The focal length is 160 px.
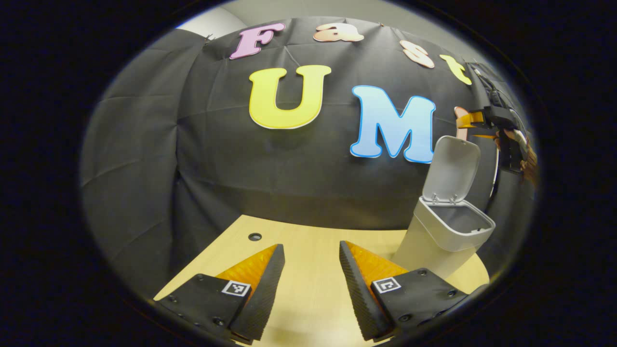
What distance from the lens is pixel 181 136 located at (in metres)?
0.660

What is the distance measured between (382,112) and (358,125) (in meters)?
0.117

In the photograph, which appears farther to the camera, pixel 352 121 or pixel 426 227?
pixel 352 121

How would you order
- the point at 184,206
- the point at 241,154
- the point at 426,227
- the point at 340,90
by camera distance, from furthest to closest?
the point at 184,206 > the point at 241,154 > the point at 340,90 > the point at 426,227

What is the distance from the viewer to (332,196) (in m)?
0.614

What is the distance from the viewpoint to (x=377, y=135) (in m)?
0.516

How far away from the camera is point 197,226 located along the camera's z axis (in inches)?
31.76

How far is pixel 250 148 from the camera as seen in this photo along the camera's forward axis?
24.00 inches

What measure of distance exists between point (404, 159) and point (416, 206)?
0.780 feet

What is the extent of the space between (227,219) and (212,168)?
1.082ft

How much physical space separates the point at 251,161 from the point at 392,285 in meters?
0.657

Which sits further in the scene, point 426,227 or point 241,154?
point 241,154

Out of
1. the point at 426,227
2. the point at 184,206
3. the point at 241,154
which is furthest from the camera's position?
the point at 184,206

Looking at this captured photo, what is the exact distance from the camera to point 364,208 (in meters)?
0.605

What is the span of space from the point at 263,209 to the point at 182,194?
24.20 inches

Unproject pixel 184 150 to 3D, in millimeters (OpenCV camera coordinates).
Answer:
(-737, -195, 680)

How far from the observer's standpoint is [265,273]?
0.089m

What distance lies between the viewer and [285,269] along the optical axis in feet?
1.402

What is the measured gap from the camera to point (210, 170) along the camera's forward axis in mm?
680

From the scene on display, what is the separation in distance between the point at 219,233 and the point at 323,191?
730mm

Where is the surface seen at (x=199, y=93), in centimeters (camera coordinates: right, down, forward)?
(-61.1, -54.5, 56.7)

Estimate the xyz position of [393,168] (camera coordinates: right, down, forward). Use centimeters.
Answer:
(33.1, -4.5, 53.9)

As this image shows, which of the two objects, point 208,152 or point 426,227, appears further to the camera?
point 208,152
